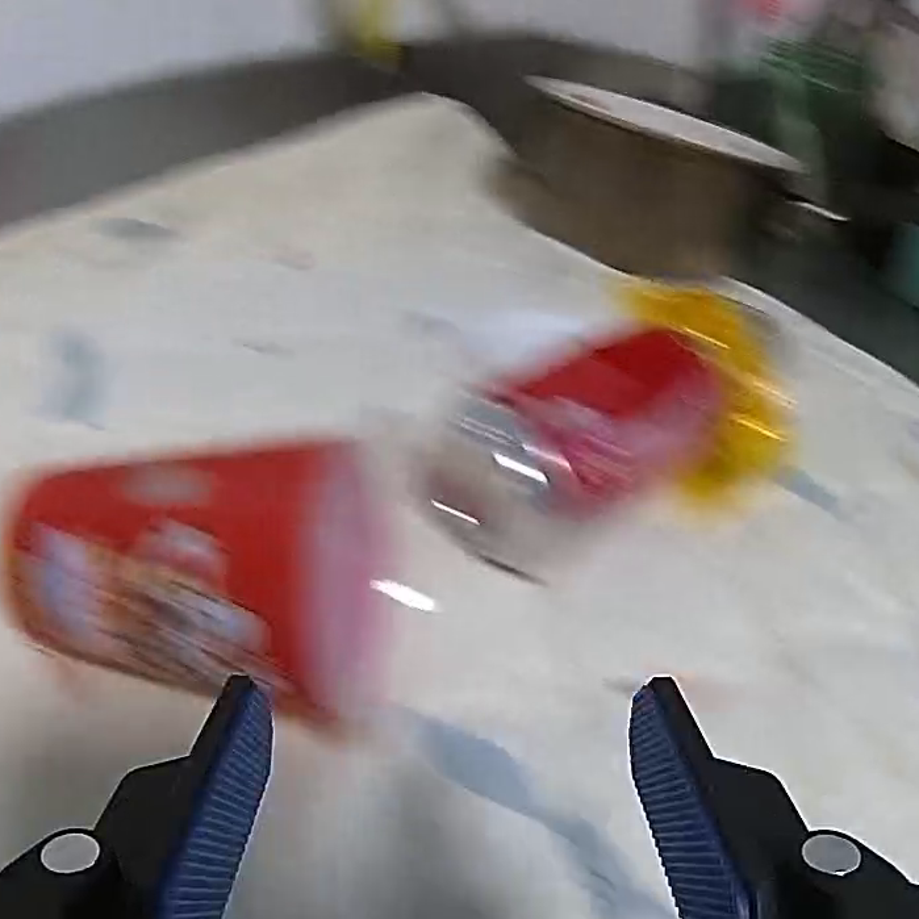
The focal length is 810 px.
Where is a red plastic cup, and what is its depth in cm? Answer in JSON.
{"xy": [195, 581], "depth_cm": 19.5}
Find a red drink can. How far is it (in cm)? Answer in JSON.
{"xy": [576, 437], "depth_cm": 25.7}
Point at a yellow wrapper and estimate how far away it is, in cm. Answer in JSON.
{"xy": [734, 404], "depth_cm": 30.4}
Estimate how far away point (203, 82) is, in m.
0.408
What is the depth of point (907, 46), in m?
0.563
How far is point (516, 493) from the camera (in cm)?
25.9
